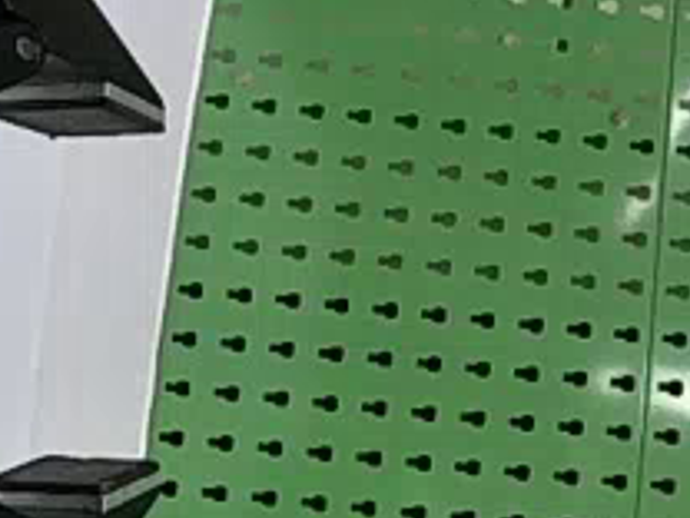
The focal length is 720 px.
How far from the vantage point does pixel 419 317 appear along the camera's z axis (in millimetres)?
730

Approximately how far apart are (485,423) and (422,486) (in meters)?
0.089

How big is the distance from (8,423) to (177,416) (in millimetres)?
230

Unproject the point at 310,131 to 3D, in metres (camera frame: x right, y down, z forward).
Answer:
(-0.032, -0.133, 0.773)

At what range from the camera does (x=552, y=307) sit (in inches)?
28.06

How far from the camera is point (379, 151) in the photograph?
29.93 inches

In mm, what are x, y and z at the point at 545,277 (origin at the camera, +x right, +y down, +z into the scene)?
(210, 19, 725)

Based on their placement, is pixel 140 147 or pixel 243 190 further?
pixel 243 190

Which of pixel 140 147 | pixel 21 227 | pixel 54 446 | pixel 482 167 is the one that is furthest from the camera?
pixel 482 167

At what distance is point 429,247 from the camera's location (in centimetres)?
73.9

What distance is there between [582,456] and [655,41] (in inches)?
17.64

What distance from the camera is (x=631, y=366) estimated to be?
693 millimetres

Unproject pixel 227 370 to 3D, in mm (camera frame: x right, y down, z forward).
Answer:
(-115, 113, 750)

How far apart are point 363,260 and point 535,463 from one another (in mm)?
271

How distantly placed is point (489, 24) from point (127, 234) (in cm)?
42.3

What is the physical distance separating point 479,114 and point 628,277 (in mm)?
232

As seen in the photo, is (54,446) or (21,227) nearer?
(21,227)

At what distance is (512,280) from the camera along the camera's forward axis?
722 millimetres

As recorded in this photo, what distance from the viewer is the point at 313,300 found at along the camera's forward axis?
2.453 feet

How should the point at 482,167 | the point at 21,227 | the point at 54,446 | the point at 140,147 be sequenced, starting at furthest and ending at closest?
the point at 482,167, the point at 140,147, the point at 54,446, the point at 21,227

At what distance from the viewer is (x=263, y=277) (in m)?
0.758

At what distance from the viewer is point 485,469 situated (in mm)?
700

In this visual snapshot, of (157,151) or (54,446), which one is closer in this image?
(54,446)
